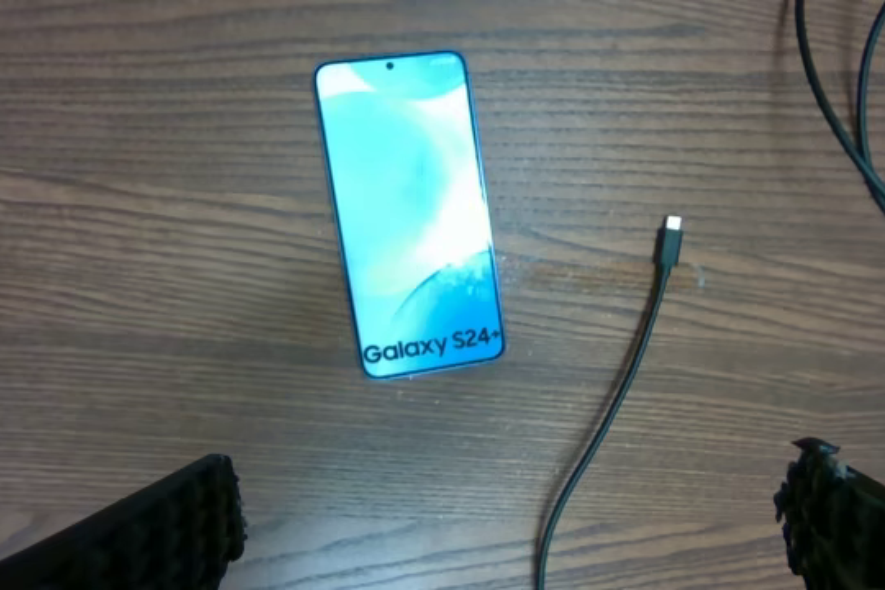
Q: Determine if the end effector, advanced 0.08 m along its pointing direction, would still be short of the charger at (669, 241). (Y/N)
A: Y.
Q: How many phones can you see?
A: Just one.
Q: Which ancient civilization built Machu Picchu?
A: Machu Picchu was built by the Inca.
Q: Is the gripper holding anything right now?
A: No, the gripper's jaws are open and empty.
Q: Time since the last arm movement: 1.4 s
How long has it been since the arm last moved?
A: It has been 1.4 seconds since the arm last moved.
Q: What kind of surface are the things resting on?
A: They are on a brown surface with a visible wood grain.
